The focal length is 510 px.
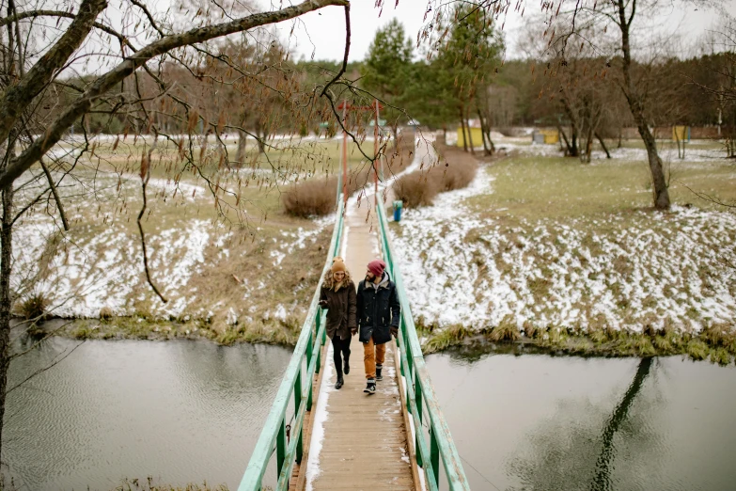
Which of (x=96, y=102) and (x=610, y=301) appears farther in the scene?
(x=610, y=301)

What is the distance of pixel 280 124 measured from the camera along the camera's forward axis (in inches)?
179

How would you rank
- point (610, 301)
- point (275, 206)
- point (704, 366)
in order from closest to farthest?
point (704, 366) → point (610, 301) → point (275, 206)

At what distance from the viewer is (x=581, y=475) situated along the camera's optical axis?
7.37m

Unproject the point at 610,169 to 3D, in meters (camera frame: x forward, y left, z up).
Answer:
(27.64, -13.23, 4.13)

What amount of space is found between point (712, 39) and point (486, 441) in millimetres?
8367

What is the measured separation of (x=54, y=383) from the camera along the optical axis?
408 inches

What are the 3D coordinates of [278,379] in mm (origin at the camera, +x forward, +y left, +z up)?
(10367, 1828, -2742)

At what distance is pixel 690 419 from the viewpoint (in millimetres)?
8820

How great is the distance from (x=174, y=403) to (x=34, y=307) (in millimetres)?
6276

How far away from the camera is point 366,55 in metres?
40.8

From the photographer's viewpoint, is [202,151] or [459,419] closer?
[202,151]

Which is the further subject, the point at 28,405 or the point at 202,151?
the point at 28,405

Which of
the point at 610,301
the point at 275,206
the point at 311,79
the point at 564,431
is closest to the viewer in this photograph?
the point at 311,79

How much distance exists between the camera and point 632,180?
23484 millimetres

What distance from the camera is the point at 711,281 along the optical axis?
12961mm

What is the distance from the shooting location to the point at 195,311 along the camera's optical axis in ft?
44.4

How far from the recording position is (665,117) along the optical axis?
26.4m

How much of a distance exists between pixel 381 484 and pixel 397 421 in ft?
3.27

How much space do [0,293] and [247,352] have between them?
611 centimetres

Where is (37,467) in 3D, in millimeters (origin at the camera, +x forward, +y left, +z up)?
(7793, 5091, -3420)

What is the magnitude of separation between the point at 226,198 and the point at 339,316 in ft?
56.9

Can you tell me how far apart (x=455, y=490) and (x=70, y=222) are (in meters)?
17.6
